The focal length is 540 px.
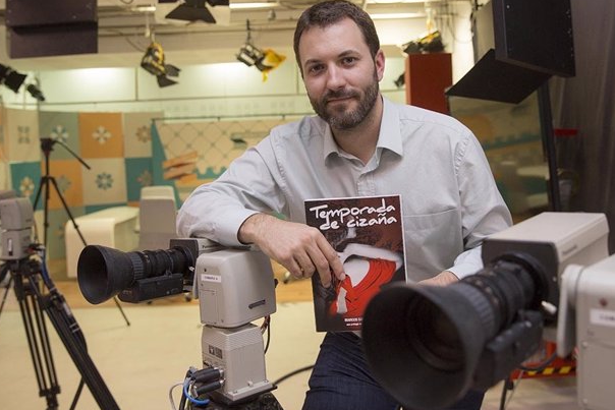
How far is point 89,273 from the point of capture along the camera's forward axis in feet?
3.79

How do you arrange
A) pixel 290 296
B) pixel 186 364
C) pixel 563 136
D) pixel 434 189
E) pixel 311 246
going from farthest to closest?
pixel 290 296 → pixel 186 364 → pixel 563 136 → pixel 434 189 → pixel 311 246

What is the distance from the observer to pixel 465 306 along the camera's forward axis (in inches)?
23.2

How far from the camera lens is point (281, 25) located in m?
6.49

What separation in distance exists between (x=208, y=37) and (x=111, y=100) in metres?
2.15

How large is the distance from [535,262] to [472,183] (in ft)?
1.82

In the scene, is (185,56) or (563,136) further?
(185,56)

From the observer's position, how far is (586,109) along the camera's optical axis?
7.73 ft

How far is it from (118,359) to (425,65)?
3312 millimetres

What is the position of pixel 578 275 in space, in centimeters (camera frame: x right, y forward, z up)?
(33, 66, -9)

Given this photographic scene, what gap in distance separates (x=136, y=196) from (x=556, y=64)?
6.53m

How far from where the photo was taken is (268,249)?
3.49 ft

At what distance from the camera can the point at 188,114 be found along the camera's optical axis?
310 inches

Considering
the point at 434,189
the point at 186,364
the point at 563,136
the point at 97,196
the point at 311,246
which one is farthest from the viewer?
the point at 97,196

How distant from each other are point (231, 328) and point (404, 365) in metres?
0.46

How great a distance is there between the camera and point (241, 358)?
1084 millimetres

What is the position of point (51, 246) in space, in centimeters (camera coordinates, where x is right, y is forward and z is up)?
(-322, 694, -52)

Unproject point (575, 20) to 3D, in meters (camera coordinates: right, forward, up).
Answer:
(1.19, 2.38, 0.82)

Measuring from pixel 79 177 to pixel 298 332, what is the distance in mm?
4636

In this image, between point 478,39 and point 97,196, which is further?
point 97,196

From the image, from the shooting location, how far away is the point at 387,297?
0.68 meters

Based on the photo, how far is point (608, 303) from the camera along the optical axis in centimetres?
61

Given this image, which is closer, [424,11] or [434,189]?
[434,189]
